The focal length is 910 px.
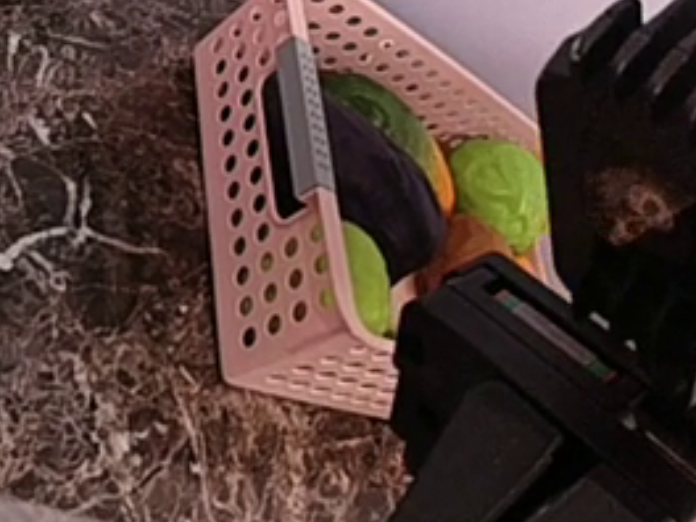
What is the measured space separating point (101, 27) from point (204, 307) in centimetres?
14.9

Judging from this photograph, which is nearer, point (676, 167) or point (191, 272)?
point (676, 167)

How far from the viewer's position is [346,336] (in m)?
0.349

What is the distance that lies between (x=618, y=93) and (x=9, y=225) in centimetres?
28.7

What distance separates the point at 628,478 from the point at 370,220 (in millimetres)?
303

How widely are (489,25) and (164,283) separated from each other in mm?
455

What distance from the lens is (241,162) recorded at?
0.416 meters

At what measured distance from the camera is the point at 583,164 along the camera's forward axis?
0.369ft

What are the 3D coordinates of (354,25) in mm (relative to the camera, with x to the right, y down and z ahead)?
(6, -129, 487)

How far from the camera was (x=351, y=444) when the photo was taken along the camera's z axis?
45.5 centimetres

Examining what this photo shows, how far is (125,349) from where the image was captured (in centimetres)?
35.8

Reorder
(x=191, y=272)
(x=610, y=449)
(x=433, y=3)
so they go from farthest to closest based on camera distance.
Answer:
(x=433, y=3) > (x=191, y=272) > (x=610, y=449)

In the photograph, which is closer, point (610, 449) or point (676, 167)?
point (676, 167)

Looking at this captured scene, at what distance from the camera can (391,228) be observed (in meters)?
0.442

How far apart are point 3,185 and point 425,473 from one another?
251mm

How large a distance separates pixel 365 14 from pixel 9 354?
0.274m

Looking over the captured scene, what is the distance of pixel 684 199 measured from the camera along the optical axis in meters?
0.100

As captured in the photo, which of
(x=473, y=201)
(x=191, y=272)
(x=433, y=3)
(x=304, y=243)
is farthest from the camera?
(x=433, y=3)

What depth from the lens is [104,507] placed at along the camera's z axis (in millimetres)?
319

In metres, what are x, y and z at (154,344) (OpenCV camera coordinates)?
(-0.081, 0.035, 0.372)

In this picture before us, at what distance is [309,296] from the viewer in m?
0.362

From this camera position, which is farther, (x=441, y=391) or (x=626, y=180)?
(x=441, y=391)

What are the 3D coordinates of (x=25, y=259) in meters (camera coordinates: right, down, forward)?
(-0.124, 0.000, 0.334)
